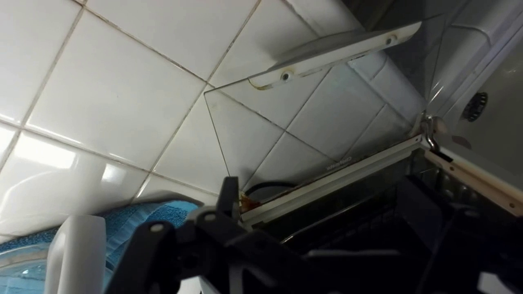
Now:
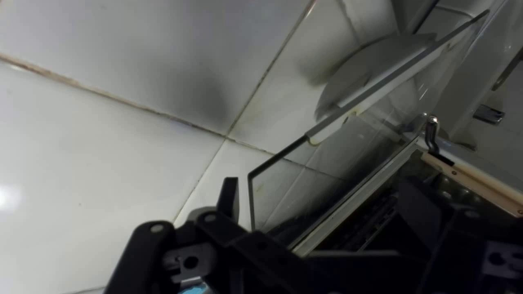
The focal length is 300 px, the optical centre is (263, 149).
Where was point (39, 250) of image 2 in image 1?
[99, 117]
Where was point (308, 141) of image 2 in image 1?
[249, 82]
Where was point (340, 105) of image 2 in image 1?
[282, 67]
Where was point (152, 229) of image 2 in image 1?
on the gripper
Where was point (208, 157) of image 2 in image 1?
[196, 92]
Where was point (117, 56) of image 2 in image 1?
[140, 18]
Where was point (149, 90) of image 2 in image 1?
[156, 39]
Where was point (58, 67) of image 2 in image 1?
[114, 20]
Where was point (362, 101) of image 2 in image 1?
[298, 65]
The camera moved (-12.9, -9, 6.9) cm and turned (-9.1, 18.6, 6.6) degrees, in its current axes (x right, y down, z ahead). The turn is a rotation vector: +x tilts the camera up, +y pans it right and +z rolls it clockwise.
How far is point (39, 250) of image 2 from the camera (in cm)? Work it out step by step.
In image 1: (99, 117)
Lens distortion: small
Without the rotation = (99, 117) rotated by (9.1, -18.6, -6.6) degrees = (-78, 83)
Shift in y = 83 − 250 = -167 px
Pixels from centre = 83 − 149 = -66 px
Depth = (focal length × move down − pixels from centre × move ahead) / shift = (300 × (-9) − (-66) × 6.9) / (-167) = (-2700 − (-455.4)) / (-167) = -2244.6 / (-167) = 13.4 cm
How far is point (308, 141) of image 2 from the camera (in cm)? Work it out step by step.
In image 1: (249, 82)
Lens distortion: small
Without the rotation = (249, 82) rotated by (9.1, -18.6, -6.6) degrees = (131, 30)
Shift in x = 131 − 308 = -177 px
Pixels from centre = 131 − 263 = -132 px
Depth = (focal length × move right − pixels from centre × move ahead) / shift = (300 × (-12.9) − (-132) × 6.9) / (-177) = (-3870 − (-910.8)) / (-177) = -2959.2 / (-177) = 16.7 cm
